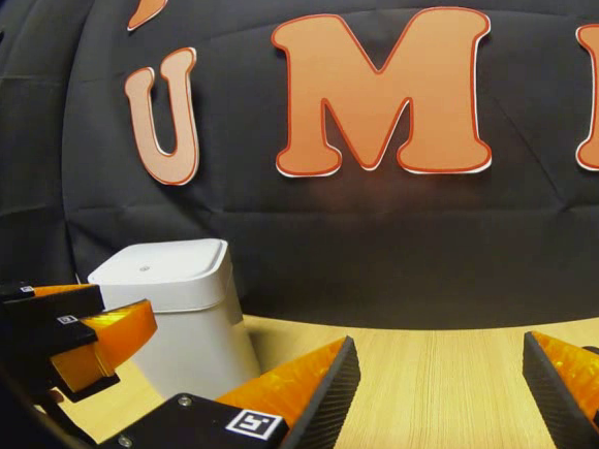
pixel (504, 183) range from camera: 460 mm
3D dist pixel (537, 109) to pixel (504, 183): 155 mm
pixel (427, 203) camera distance: 522 mm
pixel (537, 109) range from camera: 398 mm
farther item, pixel (273, 2) vs pixel (525, 92): pixel (273, 2)
pixel (378, 35) z-depth: 454 mm
pixel (578, 113) z distance from camera: 368 mm
